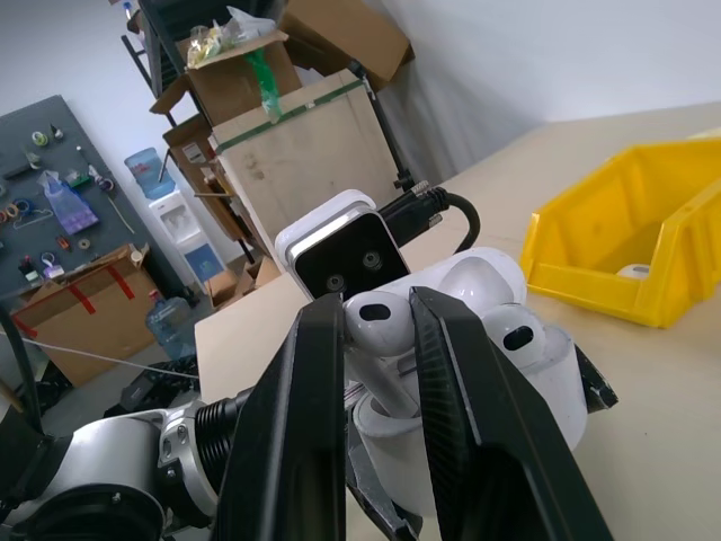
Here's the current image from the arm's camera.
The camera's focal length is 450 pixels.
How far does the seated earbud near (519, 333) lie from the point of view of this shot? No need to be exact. roughly 11 cm
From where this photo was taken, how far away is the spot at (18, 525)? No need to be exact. roughly 21 cm
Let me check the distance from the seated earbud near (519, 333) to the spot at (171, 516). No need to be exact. roughly 23 cm
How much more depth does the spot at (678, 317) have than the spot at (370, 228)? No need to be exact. roughly 12 cm
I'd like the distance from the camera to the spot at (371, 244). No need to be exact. roughly 18 cm
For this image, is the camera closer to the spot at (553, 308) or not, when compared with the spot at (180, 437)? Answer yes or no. no
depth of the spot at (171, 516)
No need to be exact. roughly 24 cm
